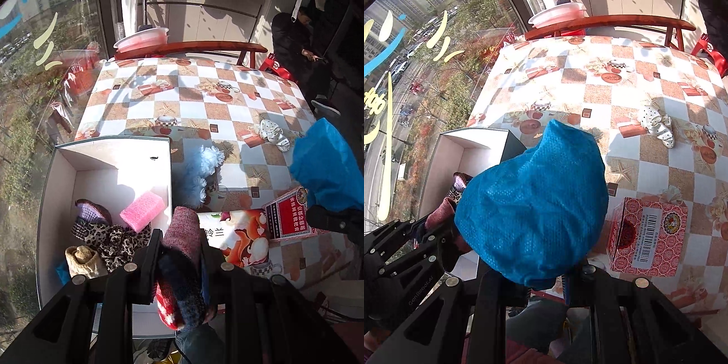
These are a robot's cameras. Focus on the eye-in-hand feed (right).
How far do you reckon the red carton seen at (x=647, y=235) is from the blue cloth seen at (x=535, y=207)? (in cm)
I get 13.4 centimetres.
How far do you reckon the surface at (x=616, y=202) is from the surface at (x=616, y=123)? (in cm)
I get 16.9 centimetres.
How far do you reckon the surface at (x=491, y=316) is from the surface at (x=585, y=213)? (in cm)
I get 5.6 centimetres.
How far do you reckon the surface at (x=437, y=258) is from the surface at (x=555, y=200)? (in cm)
I get 11.4 centimetres.
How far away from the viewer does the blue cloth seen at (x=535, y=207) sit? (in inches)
2.8 inches, roughly.
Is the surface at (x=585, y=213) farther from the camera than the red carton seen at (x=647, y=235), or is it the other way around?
Probably the red carton seen at (x=647, y=235).
